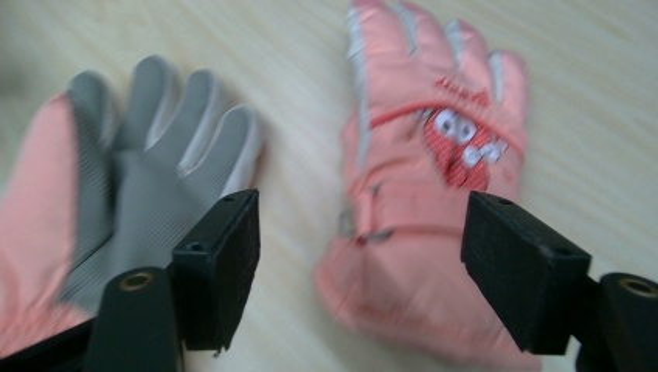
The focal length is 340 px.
The patterned glove at pixel (427, 192) is how far from the camera, in cm? Answer in JSON.
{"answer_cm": 14.6}
At what distance from the camera does the spot at (348, 285) appear, in cm? Answer in JSON.
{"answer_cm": 14.2}
Tell me the distance from the viewpoint to the grey-palmed glove at pixel (132, 179). Give it in cm. Answer in JSON.
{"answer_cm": 17.1}
